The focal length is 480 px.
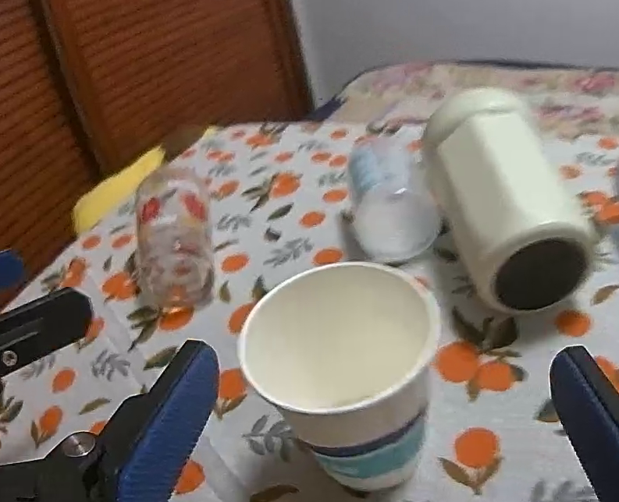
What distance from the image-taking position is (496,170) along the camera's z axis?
0.239 metres

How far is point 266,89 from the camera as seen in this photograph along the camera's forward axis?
4.253ft

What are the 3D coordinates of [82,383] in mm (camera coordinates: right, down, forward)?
(-154, 89, 288)

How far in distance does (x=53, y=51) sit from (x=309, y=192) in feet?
2.255

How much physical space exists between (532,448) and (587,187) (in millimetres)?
227

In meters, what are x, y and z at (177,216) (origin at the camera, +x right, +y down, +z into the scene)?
(-0.091, -0.023, 0.321)

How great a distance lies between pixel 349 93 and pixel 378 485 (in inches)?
50.03

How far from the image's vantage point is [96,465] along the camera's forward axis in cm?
7.4

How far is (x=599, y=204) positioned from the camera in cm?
30.3

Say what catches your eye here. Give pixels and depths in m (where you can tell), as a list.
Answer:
- white paper cup (347,364): 0.190 m
- light blue patterned glass (390,208)
- cream tumbler (507,200): 0.223 m

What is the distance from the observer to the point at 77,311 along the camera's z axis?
15.4cm

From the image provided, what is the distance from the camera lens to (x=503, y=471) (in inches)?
7.14

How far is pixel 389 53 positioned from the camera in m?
2.183

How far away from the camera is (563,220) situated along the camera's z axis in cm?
20.5

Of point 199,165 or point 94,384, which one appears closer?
point 94,384

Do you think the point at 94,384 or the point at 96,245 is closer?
the point at 94,384

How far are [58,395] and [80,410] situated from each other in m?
0.028

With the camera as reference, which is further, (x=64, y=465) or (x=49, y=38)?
(x=49, y=38)
